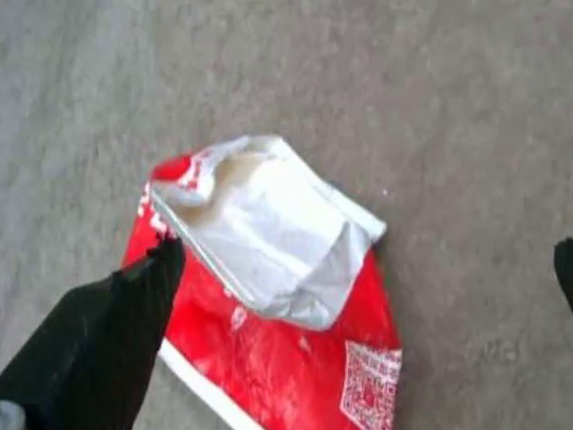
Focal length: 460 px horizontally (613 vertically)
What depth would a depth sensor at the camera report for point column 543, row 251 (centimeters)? Depth: 17.9cm.
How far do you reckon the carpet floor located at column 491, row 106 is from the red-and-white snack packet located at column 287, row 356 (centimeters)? I'd say 12.6cm.
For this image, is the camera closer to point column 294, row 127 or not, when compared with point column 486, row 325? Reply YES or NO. NO.
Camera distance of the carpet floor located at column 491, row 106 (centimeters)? Roughly 19.8cm.
